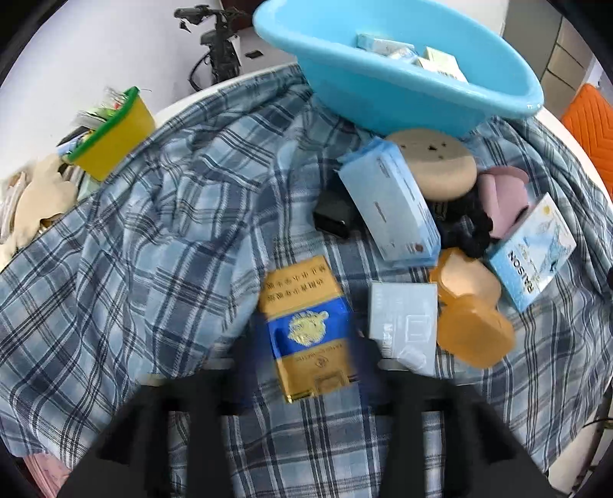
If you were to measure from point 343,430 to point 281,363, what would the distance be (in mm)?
72

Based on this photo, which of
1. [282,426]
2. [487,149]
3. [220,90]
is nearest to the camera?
[282,426]

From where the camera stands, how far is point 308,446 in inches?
5.02

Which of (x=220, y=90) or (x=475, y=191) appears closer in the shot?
(x=475, y=191)

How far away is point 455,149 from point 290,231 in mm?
144

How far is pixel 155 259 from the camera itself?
0.525 feet

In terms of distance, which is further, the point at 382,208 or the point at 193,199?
the point at 193,199

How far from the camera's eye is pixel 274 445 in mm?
131

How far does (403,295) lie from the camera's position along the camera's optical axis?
0.462 feet

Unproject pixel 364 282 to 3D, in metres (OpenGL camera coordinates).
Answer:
(0.043, -0.017, -0.165)

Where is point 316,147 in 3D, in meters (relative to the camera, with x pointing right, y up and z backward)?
(0.010, 0.101, -0.198)

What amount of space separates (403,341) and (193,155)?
26.8cm

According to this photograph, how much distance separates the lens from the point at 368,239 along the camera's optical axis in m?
0.178

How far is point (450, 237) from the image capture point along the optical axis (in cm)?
14.9

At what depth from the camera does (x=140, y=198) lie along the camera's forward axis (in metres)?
0.197

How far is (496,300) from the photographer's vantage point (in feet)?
0.443

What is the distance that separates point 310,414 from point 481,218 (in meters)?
0.191

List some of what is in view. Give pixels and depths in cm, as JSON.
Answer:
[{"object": "gold-and-blue pack", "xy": [306, 329], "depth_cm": 13.0}, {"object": "plaid cloth", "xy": [153, 249], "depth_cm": 16.3}]
